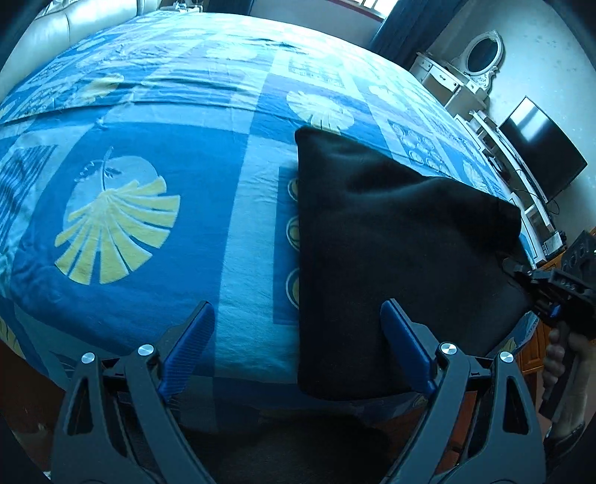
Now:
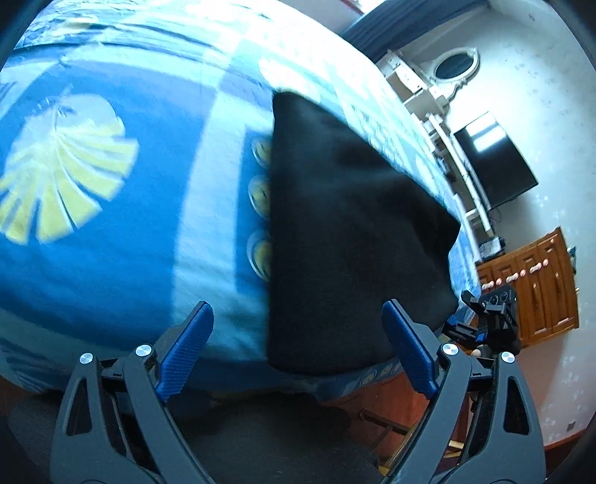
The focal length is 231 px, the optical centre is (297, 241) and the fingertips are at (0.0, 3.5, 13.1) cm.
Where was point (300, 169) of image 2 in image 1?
[323, 199]
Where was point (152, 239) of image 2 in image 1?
[198, 281]
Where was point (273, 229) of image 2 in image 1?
[300, 260]
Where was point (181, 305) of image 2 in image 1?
[225, 336]
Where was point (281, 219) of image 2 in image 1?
[305, 249]
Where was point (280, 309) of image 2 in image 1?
[307, 334]
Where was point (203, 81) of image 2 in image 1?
[234, 127]
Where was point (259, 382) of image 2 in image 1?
[298, 404]
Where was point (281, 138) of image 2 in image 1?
[302, 174]
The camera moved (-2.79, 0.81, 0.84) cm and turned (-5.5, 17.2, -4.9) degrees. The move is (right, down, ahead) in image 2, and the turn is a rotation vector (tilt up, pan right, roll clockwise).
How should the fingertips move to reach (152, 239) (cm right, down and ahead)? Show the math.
Match in image 1: (198, 281)
Lens distortion: too large to triangulate
Depth ~ 11.7 cm
Right of the camera ~ -8.6 cm
Down from the camera ~ -0.1 cm
From the fingertips = (right, down, depth) - fingertips = (-8.6, -0.1, 11.7) - (0.0, 3.5, 13.1) = (-8.6, -3.6, -1.4) cm
If I closed now, would that point be between the fingertips? no
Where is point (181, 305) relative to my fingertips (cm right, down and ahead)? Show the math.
Match in image 1: (225, 336)
Lens distortion: too large to triangulate
Depth ~ 11.5 cm
Right of the camera ~ -6.5 cm
Down from the camera ~ 3.6 cm
From the fingertips = (right, down, depth) - fingertips = (-6.5, 3.6, 11.5) - (0.0, 3.5, 13.1) = (-6.5, 0.1, -1.6) cm
If I closed now, would that point be between the fingertips? no
